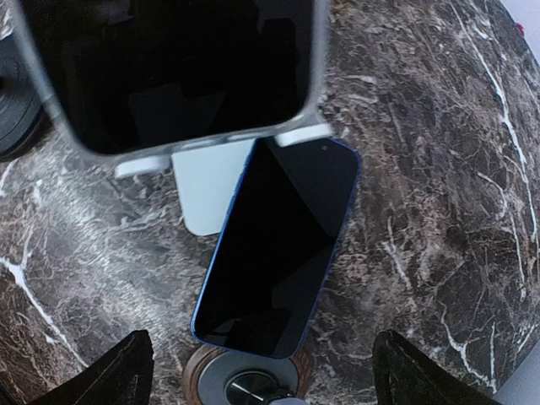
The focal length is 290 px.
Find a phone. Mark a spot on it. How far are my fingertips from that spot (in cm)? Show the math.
Where the fingertips would meet: at (262, 349), depth ≈ 9.4 cm
Phone: at (289, 206), depth ≈ 17.8 cm
Forward = object depth - fingertip depth = 17.8 - 9.4 = 8.4 cm
Right of the fingertips ≈ 1.7 cm
Down from the fingertips ≈ -5.0 cm
Straight-line distance = sqrt(forward^2 + right^2 + down^2) = sqrt(8.4^2 + 1.7^2 + (-5.0)^2) = 9.9 cm
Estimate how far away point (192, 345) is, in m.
0.18
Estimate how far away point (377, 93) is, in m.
0.20
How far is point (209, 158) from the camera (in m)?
0.18
